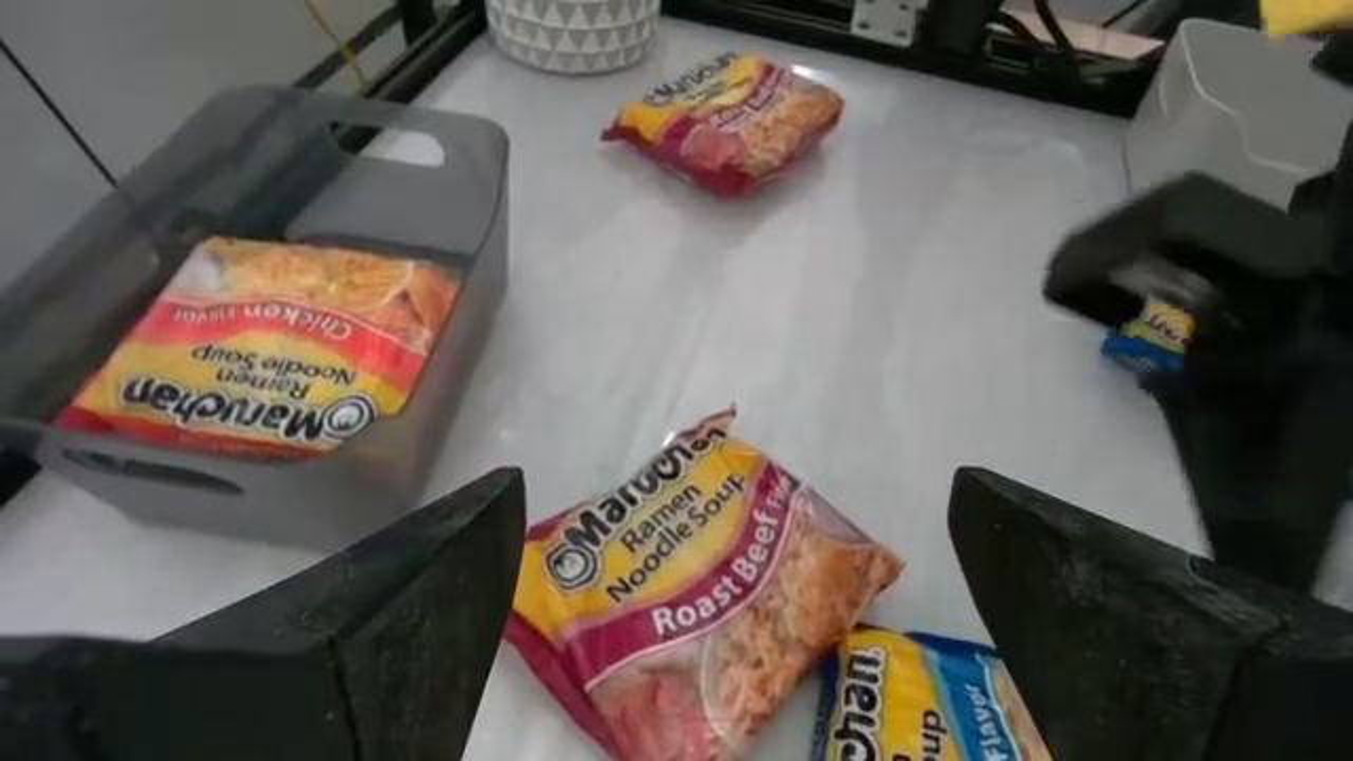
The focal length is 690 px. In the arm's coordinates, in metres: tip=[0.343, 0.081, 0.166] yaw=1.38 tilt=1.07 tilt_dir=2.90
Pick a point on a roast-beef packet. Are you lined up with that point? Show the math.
Roast-beef packet: at (698, 571)
Going straight down, the gripper lands at: (675, 738)
Offset right in the picture ≈ 0.007 m
Offset up in the picture ≈ 0.052 m
Picture right, in the arm's axes = (cos(yaw), sin(yaw)) = (cos(1.38), sin(1.38)) = (0.190, 0.982)
Picture up, in the arm's axes = (-sin(yaw), cos(yaw)) = (-0.982, 0.190)
Move = offset right · picture right + offset up · picture up = 0.007 · (0.190, 0.982) + 0.052 · (-0.982, 0.190) = (-0.050, 0.017) m
Target = tip + move = (0.343, 0.081) + (-0.050, 0.017) = (0.293, 0.098) m
Distance to move = √((-0.050)² + 0.017²) = 0.053 m
Lined up (within 0.02 m)? 0.053 ≥ 0.02, so no
